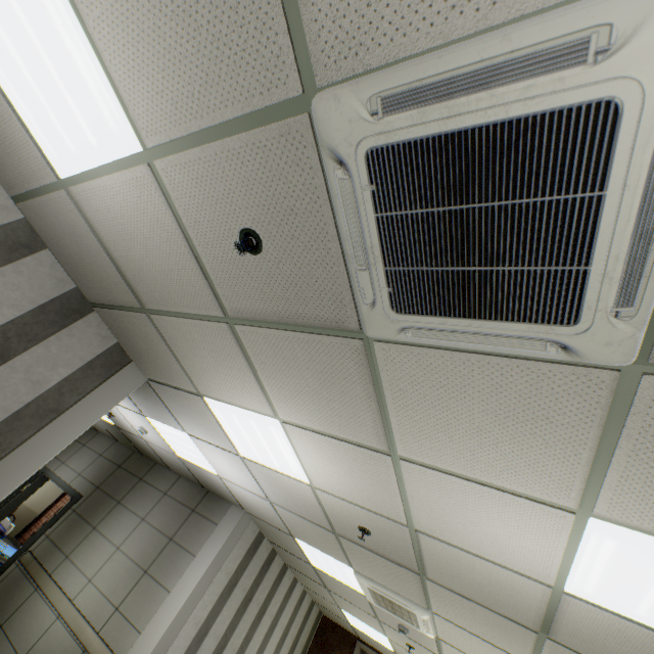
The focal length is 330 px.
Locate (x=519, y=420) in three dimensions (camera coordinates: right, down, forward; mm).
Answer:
(877, 426, 1488)

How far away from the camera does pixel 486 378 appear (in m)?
1.44

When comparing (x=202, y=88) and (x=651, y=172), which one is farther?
(x=202, y=88)

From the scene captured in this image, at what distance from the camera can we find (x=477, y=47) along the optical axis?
81 centimetres

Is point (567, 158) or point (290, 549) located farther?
point (290, 549)

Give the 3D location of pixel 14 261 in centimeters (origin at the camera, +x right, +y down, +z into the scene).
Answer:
(-261, -55, 273)

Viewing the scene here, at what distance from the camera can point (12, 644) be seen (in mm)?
4602

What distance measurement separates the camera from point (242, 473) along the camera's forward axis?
4.15 metres

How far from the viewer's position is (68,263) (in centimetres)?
287

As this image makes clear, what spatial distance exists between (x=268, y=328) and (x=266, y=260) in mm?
496

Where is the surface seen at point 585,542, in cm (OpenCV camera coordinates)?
(140, 116, 177)

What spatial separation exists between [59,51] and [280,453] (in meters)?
3.06

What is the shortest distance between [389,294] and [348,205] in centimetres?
39

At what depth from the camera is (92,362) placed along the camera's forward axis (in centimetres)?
329

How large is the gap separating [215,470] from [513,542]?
397cm

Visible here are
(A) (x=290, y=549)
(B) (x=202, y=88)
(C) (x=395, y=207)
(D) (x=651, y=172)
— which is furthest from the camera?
(A) (x=290, y=549)

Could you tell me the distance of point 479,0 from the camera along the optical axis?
79 centimetres

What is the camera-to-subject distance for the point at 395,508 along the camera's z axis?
2631 mm

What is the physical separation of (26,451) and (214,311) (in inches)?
92.6

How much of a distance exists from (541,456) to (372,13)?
184 centimetres

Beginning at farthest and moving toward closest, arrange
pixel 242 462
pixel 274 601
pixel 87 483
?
pixel 87 483 → pixel 274 601 → pixel 242 462

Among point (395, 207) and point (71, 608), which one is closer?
point (395, 207)

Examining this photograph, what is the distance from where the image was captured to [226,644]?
17.3ft
